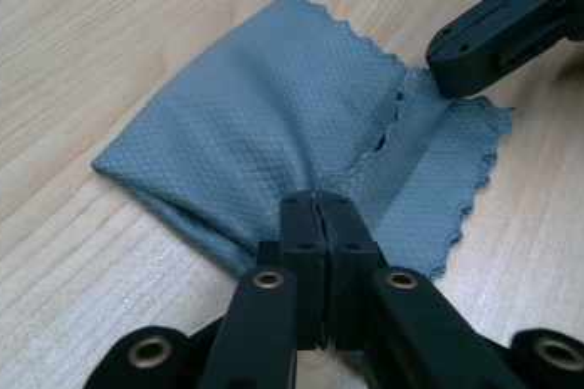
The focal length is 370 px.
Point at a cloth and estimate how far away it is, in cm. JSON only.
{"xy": [272, 126], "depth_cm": 12.4}
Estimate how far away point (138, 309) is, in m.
0.113
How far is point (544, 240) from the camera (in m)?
0.130
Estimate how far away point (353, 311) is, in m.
0.076
